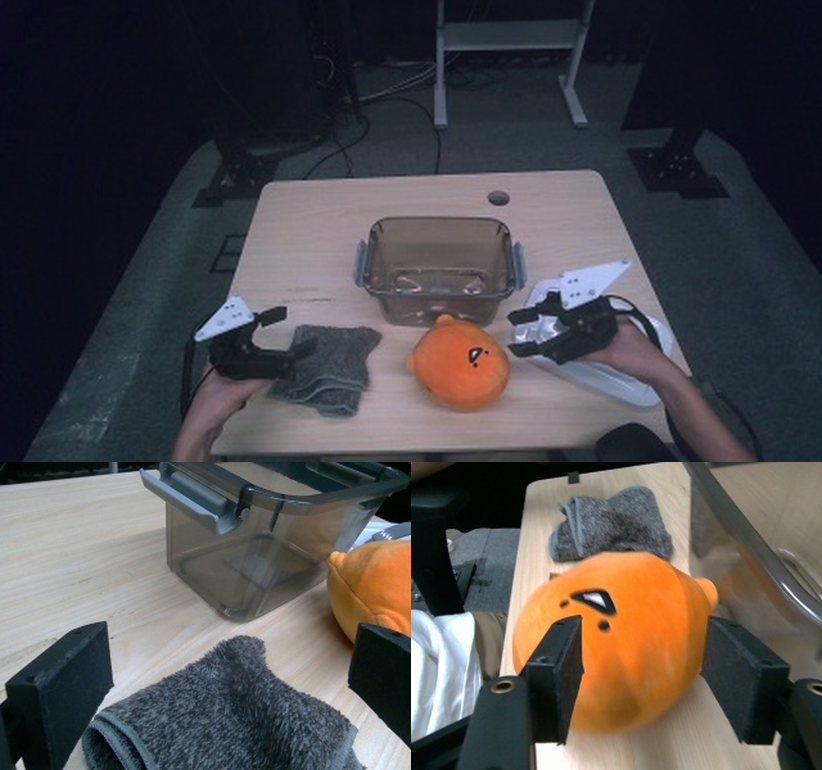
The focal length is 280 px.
Work out how far the container seen at x=266, y=533 is from the camera's viewpoint. Roughly is fine. approx. 20 cm
Range to the spot at x=22, y=532? Roughly is fine. approx. 32 cm
I want to know how far the towel seen at x=235, y=718 is from the camera. Roughly is fine. approx. 17 cm
distance from camera to the spot at x=94, y=521? Roughly is fine. approx. 37 cm
camera to the spot at x=239, y=678 longer than camera to the spot at x=393, y=598? Return a boolean. false
the camera and the spot at x=335, y=745 less than 20 cm apart? Return a boolean. true
